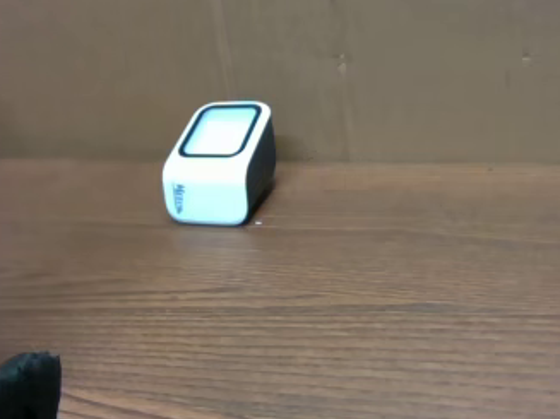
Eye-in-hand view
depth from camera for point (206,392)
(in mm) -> approximately 359 mm
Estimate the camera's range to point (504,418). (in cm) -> approximately 30.3 cm
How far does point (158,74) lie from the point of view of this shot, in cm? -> approximately 68.6 cm
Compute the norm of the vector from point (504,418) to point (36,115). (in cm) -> approximately 70.8 cm
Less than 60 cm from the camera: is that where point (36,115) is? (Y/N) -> N
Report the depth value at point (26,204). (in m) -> approximately 0.669 m
